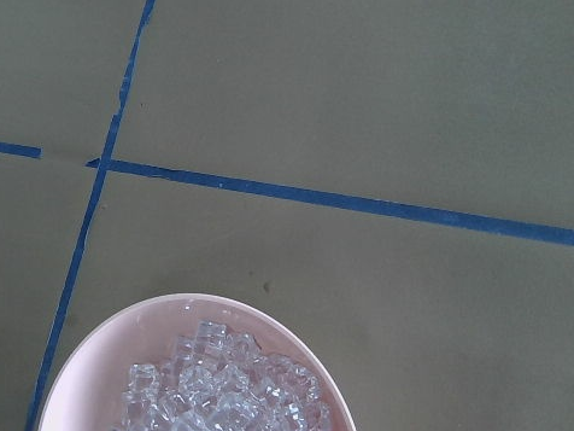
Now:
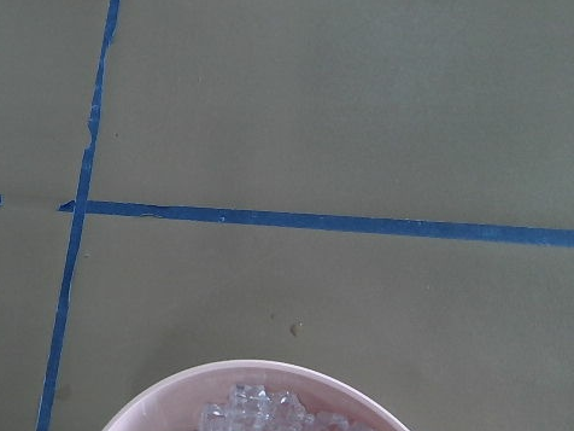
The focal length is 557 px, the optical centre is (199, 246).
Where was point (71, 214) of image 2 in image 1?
[96, 169]
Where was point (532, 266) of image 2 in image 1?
[481, 251]
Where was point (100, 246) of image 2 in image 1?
[116, 200]
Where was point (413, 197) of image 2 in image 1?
[385, 180]
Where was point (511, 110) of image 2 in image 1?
[485, 109]
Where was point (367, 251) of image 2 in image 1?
[338, 224]
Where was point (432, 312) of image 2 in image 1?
[387, 283]
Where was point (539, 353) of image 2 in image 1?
[476, 328]
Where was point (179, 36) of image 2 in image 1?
[204, 21]
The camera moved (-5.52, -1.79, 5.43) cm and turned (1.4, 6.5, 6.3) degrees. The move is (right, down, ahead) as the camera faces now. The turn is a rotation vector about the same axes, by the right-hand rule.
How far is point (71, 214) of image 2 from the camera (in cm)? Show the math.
In image 1: (96, 169)
Lens distortion: small
Corrected for the turn = (96, 169) rotated by (-1.4, -6.5, -6.3) degrees = (22, 196)
Disparity in x = 22 - 71 = -49 px
Pixels from centre = 22 - 199 = -177 px
Depth = (focal length * move right - pixels from centre * move ahead) / disparity = (557 * (-5.52) - (-177) * 5.43) / (-49) = (-3074.64 - (-961.11)) / (-49) = -2113.53 / (-49) = 43.1 cm
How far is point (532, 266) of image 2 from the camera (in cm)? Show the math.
In image 1: (481, 251)
Lens distortion: small
Corrected for the turn = (481, 251) rotated by (-1.4, -6.5, -6.3) degrees = (405, 238)
Disparity in x = 405 - 532 = -127 px
Pixels from centre = 405 - 199 = 206 px
Depth = (focal length * move right - pixels from centre * move ahead) / disparity = (557 * (-5.52) - 206 * 5.43) / (-127) = (-3074.64 - 1118.58) / (-127) = -4193.22 / (-127) = 33.0 cm
